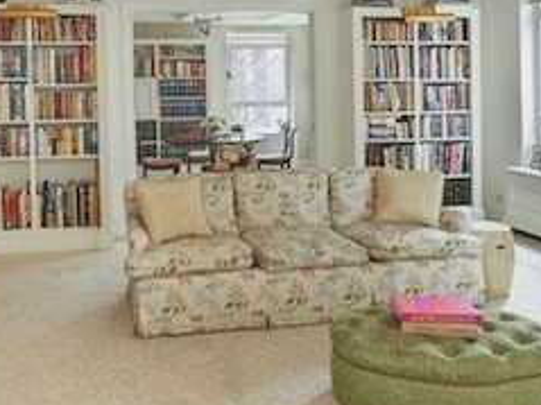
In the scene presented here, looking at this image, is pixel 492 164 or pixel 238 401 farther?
pixel 492 164

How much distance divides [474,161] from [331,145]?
1.41m

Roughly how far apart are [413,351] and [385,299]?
164 cm

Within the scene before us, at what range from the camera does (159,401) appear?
12.3 ft

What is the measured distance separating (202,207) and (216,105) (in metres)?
6.43

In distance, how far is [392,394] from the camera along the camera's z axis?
11.1 ft

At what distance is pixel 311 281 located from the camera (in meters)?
4.93

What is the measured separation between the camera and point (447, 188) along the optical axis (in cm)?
823

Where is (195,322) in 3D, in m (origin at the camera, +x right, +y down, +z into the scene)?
(-0.44, 0.70, 4.76)

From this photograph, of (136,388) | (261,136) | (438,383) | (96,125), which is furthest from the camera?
(261,136)

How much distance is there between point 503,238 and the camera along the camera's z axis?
5545 millimetres

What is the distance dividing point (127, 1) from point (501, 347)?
17.3 ft

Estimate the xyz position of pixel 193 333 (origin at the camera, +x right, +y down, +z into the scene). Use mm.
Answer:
(-454, 765, 4765)

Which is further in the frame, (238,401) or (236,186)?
(236,186)

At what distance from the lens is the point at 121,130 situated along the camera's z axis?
7581mm

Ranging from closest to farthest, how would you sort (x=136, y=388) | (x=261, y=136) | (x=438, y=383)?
1. (x=438, y=383)
2. (x=136, y=388)
3. (x=261, y=136)

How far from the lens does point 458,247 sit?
5.22m

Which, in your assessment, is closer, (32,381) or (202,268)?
(32,381)

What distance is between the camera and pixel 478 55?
8139 millimetres

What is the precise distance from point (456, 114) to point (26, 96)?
413 centimetres

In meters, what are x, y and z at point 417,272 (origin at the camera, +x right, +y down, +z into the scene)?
(0.90, 0.43, 5.11)

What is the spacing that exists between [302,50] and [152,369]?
8.33 m

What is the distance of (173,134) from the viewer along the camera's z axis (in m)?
11.4
